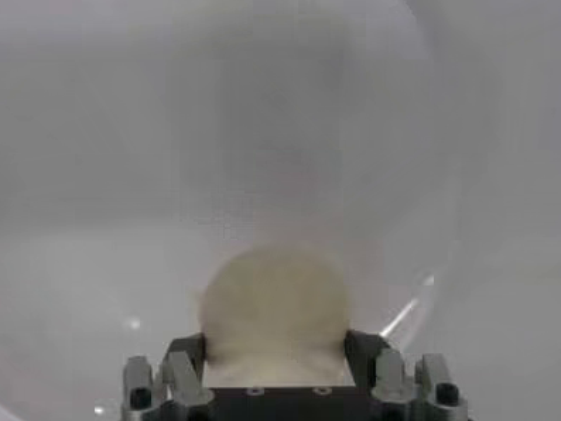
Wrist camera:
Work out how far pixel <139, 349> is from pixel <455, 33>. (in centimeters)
Approximately 27.6 centimeters
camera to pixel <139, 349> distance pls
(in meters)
Approximately 0.269 meters
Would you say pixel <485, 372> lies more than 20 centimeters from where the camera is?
Yes
